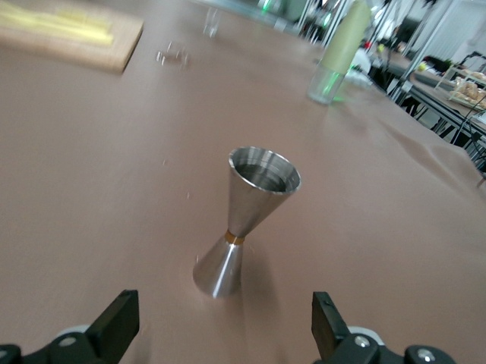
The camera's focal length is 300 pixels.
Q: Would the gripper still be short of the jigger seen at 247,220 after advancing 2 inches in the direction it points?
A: Nope
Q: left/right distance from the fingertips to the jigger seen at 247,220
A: Right by 1.2 centimeters
